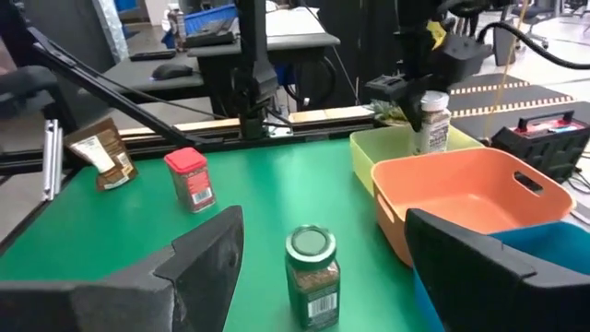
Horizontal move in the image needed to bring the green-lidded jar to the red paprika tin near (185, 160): left.
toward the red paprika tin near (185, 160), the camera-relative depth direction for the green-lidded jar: farther
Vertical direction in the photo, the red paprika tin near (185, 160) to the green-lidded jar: down.
